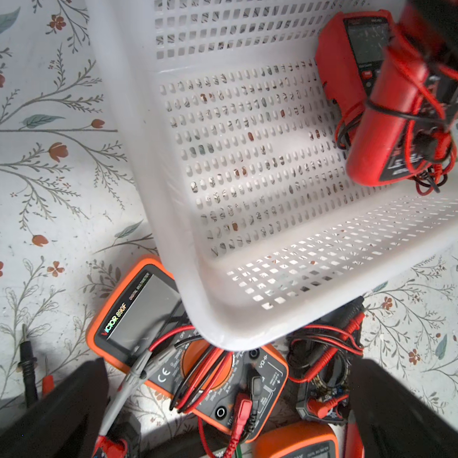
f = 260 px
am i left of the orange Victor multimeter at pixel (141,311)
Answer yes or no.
no

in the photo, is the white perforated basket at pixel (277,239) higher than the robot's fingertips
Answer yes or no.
yes

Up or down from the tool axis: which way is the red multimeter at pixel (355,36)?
up

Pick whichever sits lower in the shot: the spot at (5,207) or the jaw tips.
the jaw tips

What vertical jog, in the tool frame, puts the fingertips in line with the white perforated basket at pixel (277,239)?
down: 5.0 cm

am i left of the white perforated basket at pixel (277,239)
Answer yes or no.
yes

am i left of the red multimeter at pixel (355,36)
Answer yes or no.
yes

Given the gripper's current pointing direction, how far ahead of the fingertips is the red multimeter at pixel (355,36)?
approx. 25.4 cm

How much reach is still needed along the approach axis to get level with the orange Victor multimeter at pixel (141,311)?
approx. 9.1 cm

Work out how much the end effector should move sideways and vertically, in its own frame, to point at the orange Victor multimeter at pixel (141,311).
left: 6.5 cm, down: 6.0 cm

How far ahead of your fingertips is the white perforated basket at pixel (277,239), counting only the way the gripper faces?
approx. 17.9 cm

